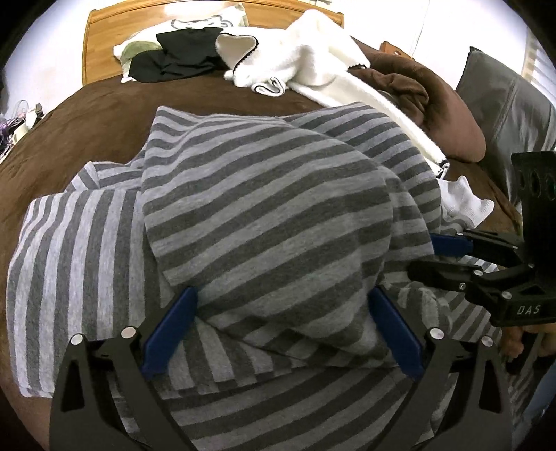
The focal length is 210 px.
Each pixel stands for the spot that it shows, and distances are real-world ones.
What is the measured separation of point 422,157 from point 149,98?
525 mm

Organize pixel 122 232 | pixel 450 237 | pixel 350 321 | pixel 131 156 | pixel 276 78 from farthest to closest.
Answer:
pixel 276 78 > pixel 131 156 > pixel 450 237 > pixel 122 232 > pixel 350 321

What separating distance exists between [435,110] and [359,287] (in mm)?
434

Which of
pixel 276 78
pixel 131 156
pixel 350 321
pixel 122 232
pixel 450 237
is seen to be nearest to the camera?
pixel 350 321

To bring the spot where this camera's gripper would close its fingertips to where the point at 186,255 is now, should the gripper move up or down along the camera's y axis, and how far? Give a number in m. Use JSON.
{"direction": "up", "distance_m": 0.023}

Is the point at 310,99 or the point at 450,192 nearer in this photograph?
the point at 450,192

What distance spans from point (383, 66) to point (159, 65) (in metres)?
0.722

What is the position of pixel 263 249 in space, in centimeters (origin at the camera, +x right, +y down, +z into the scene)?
(-0.7, 0.8, 8.8)

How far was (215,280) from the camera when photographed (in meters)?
0.088

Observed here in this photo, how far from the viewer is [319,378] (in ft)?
0.280

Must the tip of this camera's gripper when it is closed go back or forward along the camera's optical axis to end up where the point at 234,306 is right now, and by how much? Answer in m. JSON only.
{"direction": "back", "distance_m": 0.045}

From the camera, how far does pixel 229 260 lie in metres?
0.088

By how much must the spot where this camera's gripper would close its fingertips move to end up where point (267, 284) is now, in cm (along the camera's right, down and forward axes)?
(-0.5, -1.3, -4.6)

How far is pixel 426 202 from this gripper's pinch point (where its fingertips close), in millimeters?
139

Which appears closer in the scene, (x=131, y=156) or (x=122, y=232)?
(x=122, y=232)

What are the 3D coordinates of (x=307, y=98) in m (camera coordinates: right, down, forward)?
(0.068, -0.322, 0.451)

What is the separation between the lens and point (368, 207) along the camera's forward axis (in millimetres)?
93

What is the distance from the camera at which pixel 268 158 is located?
105mm

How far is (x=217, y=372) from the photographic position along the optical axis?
0.242ft

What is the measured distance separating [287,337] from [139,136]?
30.1 cm

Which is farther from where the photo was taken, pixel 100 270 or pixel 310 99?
pixel 310 99

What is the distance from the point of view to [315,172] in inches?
3.77

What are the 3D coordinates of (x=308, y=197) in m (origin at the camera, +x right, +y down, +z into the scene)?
(0.013, -0.014, 0.091)

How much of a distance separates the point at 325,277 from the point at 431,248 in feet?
0.306

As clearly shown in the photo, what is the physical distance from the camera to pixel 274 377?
8.2 centimetres

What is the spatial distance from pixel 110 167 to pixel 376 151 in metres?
0.238

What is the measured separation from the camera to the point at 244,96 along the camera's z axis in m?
0.395
